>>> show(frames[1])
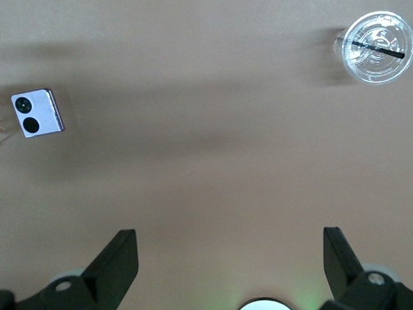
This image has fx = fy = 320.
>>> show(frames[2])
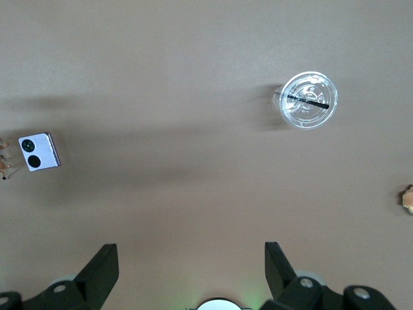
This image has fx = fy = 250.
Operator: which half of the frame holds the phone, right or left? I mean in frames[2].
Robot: left
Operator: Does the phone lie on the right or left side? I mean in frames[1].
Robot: left
